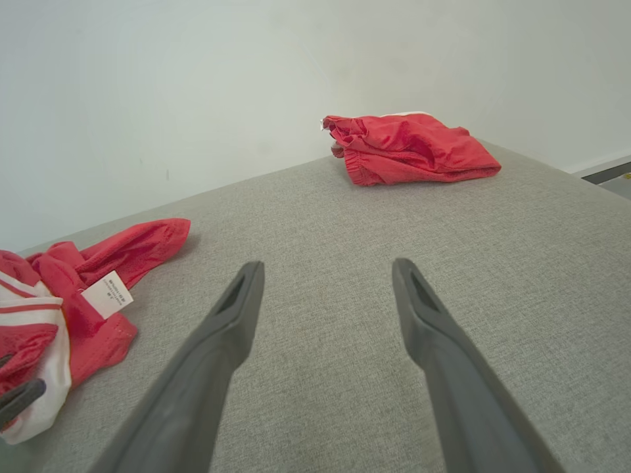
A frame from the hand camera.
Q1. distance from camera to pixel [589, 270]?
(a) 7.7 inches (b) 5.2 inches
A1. a

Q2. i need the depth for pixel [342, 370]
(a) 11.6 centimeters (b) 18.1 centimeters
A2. b

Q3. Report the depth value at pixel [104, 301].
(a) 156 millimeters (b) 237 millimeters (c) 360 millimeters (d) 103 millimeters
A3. b

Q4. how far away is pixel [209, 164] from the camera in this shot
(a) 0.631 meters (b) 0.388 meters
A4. a

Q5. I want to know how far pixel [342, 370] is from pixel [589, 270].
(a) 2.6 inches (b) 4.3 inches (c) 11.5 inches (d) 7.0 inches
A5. d

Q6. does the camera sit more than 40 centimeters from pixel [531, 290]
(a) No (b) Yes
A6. a

